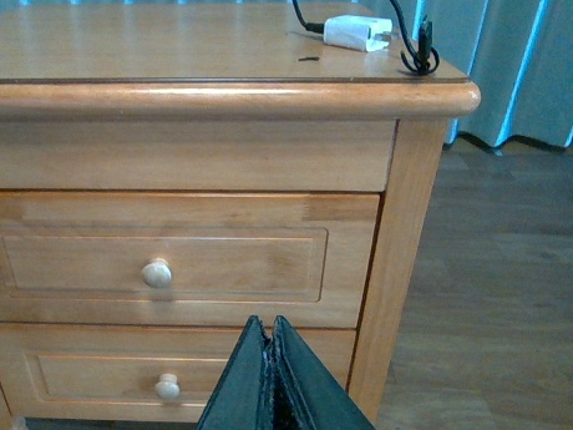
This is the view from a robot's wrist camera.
### open gripper how much for the small white plug? Report lengths in cm. Format: JSON
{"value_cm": 2.7}

### Need the small white plug's length. Report lengths in cm. Format: JSON
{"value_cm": 5.7}

